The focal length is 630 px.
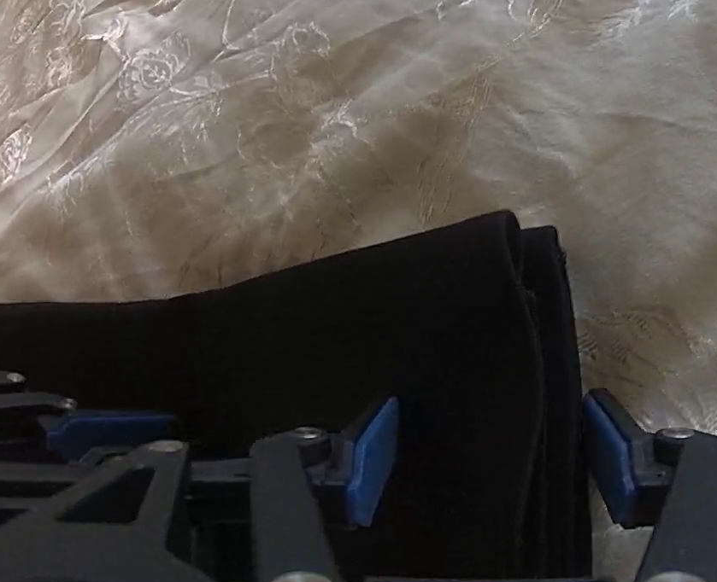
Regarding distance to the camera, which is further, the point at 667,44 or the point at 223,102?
the point at 223,102

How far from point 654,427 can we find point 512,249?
5.1 cm

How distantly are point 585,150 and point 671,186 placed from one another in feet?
0.087

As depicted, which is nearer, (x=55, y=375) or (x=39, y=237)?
(x=55, y=375)

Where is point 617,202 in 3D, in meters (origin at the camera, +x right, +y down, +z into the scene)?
(0.064, -0.022, 0.147)

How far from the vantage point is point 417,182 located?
185 millimetres

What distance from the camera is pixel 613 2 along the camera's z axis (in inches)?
6.58

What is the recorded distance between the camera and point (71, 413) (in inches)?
7.37

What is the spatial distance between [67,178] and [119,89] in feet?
0.179

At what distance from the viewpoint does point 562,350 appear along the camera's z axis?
12.8 cm

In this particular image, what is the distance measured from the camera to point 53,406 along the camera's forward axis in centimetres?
19.1

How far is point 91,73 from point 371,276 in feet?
0.959

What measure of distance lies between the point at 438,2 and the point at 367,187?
6.9cm

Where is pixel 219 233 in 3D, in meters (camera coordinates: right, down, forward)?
(-0.051, -0.020, 0.228)

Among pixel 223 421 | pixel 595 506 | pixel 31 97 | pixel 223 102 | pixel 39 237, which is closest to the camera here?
pixel 595 506

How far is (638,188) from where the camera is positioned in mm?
145

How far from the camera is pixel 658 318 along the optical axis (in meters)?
0.133

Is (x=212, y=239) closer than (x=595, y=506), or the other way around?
(x=595, y=506)

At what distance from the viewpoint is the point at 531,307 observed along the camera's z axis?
0.132 meters

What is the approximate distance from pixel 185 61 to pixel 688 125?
0.754ft

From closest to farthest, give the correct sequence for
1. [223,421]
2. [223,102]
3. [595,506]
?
[595,506]
[223,421]
[223,102]

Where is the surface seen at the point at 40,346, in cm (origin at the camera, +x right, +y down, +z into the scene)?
(-14.5, 2.7, 26.2)

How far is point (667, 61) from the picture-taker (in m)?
0.150
